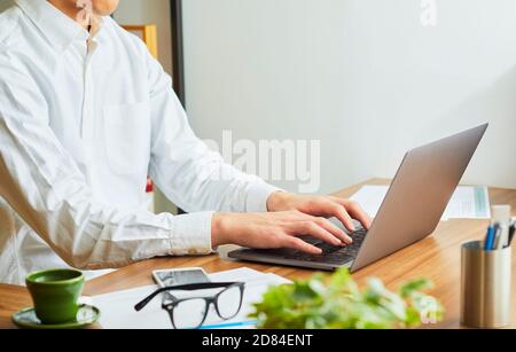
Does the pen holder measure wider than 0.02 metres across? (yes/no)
Yes.

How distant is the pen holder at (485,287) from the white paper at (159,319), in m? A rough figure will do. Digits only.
0.4

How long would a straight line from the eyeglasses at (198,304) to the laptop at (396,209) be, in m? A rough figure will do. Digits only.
0.3

